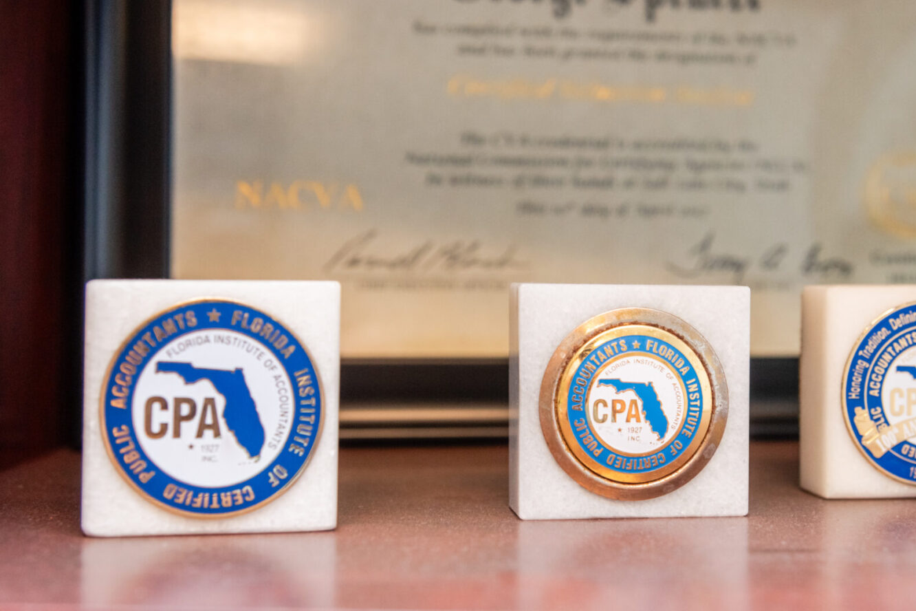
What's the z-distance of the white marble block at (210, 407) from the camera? Approx. 377 mm
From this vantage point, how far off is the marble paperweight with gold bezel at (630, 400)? Approx. 394 mm
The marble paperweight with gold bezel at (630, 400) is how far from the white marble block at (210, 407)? Approx. 119 mm
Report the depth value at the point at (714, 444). Approx. 399 mm
